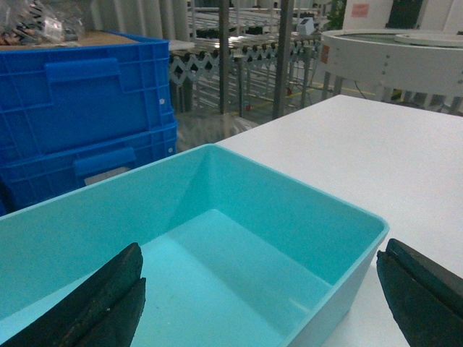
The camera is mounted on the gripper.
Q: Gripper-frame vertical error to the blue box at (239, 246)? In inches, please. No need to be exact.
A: For the arm to point straight at the blue box at (239, 246), its up/down shift in the end effector's frame is 7 inches down.
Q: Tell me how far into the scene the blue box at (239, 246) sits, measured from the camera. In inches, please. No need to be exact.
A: The camera is 14 inches from the blue box at (239, 246).
